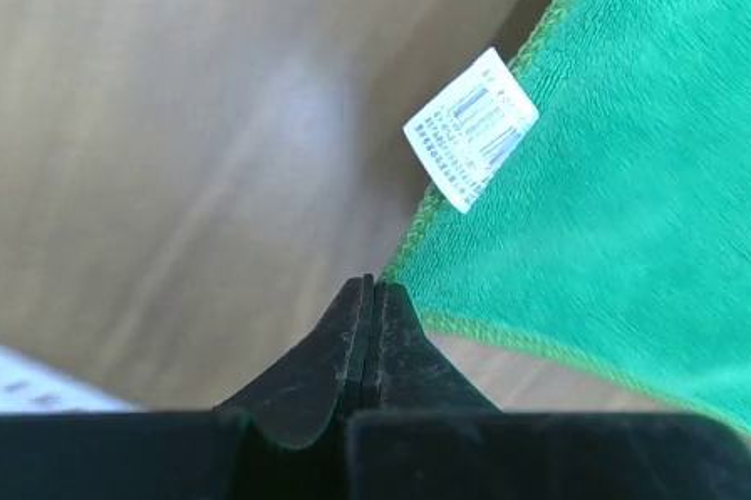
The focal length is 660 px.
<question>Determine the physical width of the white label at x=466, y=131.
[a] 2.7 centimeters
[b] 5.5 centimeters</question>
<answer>[a] 2.7 centimeters</answer>
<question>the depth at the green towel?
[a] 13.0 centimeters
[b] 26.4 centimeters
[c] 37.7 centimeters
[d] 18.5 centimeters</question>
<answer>[d] 18.5 centimeters</answer>
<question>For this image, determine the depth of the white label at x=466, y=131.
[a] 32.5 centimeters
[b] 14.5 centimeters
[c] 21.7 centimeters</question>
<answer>[b] 14.5 centimeters</answer>
